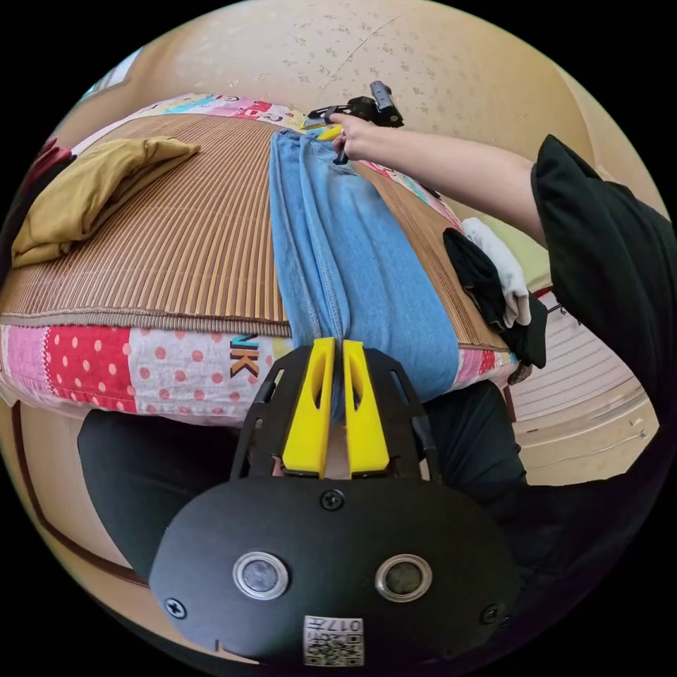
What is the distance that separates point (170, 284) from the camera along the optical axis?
11.1 centimetres

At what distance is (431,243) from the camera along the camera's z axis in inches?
18.30

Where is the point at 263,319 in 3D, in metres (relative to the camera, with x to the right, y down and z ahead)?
(-0.056, -0.019, 0.138)

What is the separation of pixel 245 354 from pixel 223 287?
0.181 feet

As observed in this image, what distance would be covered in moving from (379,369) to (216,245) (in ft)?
0.561

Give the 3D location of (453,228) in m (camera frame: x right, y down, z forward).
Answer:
(0.375, -0.390, 0.535)

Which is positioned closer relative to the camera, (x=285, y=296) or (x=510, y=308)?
(x=285, y=296)

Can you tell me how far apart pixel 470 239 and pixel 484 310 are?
0.233 meters

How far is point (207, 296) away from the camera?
0.409 ft

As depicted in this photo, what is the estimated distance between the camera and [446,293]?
0.358 meters

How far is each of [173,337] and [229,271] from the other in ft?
0.226

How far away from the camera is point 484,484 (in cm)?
24.7

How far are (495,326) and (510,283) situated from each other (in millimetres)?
140

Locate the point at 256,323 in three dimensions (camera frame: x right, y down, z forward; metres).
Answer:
(-0.061, -0.017, 0.136)

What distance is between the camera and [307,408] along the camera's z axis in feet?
0.262

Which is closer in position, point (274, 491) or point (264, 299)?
point (274, 491)

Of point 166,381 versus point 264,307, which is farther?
point 264,307

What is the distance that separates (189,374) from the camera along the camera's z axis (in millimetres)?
111

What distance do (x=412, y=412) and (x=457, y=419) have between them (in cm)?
35.5

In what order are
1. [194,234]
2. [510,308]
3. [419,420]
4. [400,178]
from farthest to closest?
1. [400,178]
2. [510,308]
3. [194,234]
4. [419,420]

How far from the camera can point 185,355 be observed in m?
0.109

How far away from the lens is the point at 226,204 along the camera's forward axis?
168mm

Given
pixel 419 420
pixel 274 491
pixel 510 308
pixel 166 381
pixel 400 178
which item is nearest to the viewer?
pixel 274 491
